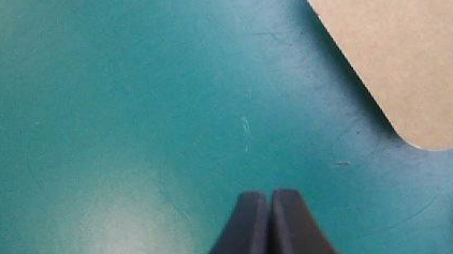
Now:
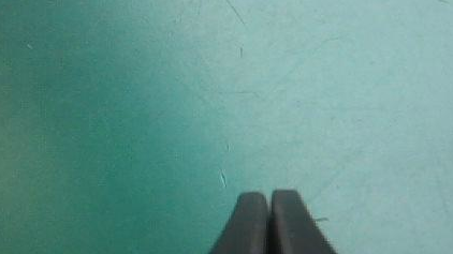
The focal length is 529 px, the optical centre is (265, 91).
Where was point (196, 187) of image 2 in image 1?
[219, 134]
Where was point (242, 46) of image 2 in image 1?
out of view
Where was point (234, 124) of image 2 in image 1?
[253, 70]
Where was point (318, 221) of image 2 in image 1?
[338, 166]
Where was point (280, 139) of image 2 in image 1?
[300, 85]
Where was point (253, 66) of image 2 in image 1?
[270, 5]
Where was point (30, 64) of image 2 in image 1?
[33, 4]
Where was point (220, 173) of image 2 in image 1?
[242, 119]
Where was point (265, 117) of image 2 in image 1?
[284, 61]
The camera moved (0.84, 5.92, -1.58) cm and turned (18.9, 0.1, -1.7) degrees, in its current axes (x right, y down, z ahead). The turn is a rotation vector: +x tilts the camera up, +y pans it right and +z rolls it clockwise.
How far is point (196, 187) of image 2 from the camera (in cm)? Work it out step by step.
Match in image 1: (219, 134)
Lens distortion: small
Corrected for the turn = (219, 134) rotated by (-18.9, -0.1, 1.7) degrees = (210, 320)
Parallax in y = 320 - 187 = 133 px
Pixels from centre = 320 - 91 = 229 px
Depth = (focal length × move down - pixels from centre × move ahead) / parallax = (529 × 5.92 - 229 × (-1.58)) / 133 = (3131.68 - (-361.82)) / 133 = 3493.5 / 133 = 26.3 cm
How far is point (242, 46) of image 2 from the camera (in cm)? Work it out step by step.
Match in image 1: out of view, so can't triangulate
Estimated depth ≈ 29.0 cm
